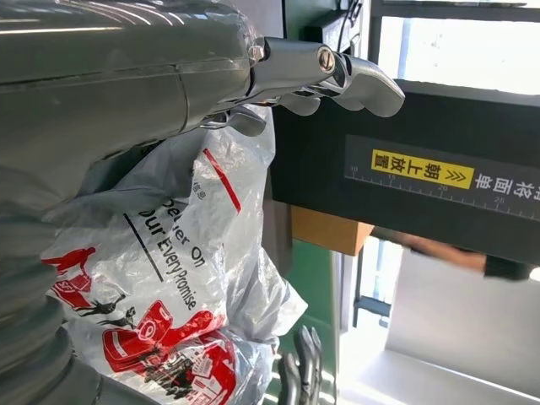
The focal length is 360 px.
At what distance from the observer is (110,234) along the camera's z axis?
0.474 feet

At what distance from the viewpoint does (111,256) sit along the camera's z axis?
0.144 meters

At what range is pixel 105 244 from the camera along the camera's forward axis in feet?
0.469

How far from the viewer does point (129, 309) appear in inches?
6.07

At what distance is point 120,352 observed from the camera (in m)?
0.161

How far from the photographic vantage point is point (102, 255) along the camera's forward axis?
142 millimetres
